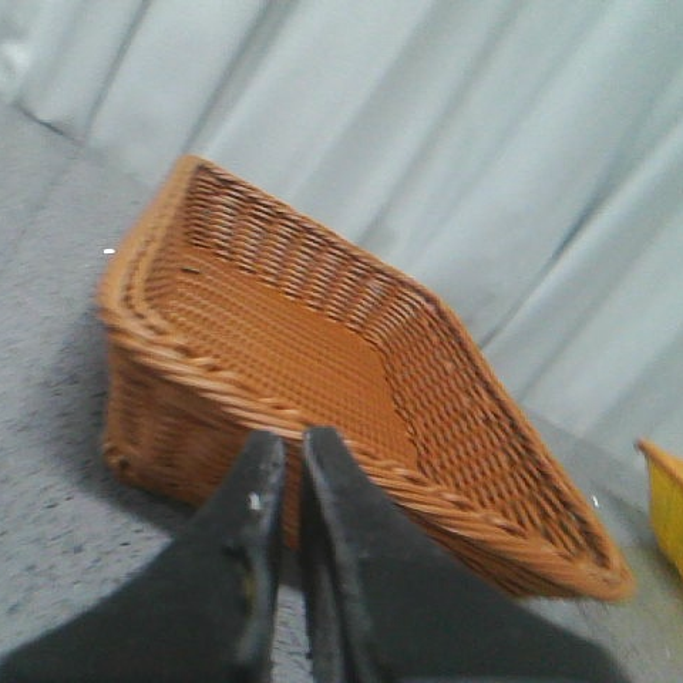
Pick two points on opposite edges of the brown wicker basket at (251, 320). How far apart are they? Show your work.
Physical span: about 24.1 cm
Opposite edges: (101, 285), (629, 574)
Span in pixels = sqrt((629 - 101)^2 + (574 - 285)^2) = 602 px
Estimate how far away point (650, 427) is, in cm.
76.6
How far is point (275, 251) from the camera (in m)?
0.54
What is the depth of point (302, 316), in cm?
52.3
